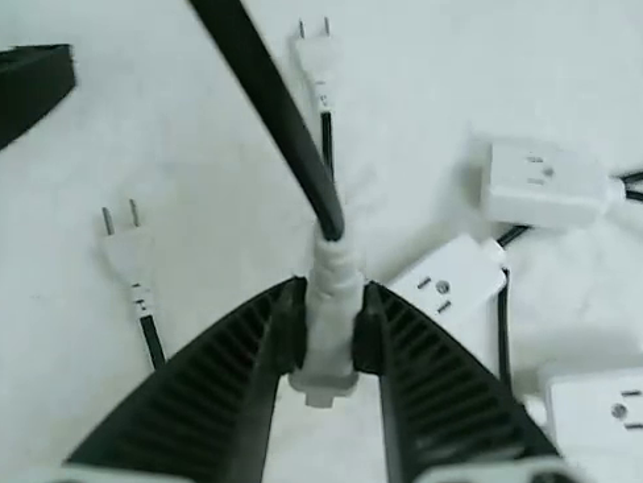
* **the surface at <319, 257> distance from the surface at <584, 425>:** 16.3 cm.
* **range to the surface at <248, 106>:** 30.5 cm.
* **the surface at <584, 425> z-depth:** 23.3 cm.
